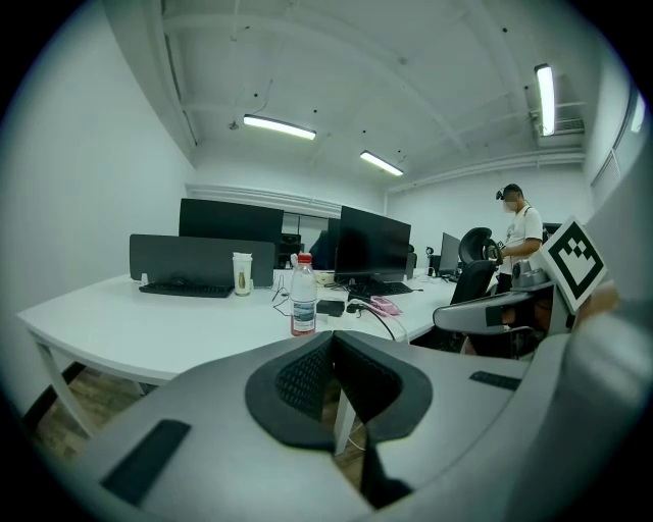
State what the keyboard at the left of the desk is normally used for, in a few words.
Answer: Typing on a computer
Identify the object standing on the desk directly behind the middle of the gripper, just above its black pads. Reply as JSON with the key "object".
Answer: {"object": "clear plastic bottle with a red cap"}
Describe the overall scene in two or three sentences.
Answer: A wide-angle view shows a white-walled office with long white desks holding monitors, keyboards, cables and drinks. Someone in a white top stands on the right near some office chairs, and strip lights hang from the ceiling. Parts of a gray gripper with black pads fill the foreground.
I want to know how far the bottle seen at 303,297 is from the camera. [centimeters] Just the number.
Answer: 33
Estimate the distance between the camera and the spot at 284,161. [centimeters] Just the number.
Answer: 314
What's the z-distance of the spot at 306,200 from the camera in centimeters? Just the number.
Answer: 344
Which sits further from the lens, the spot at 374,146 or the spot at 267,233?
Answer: spot at 374,146
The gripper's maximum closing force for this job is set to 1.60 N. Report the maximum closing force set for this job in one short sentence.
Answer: The maximum closing force is 1.60 N.
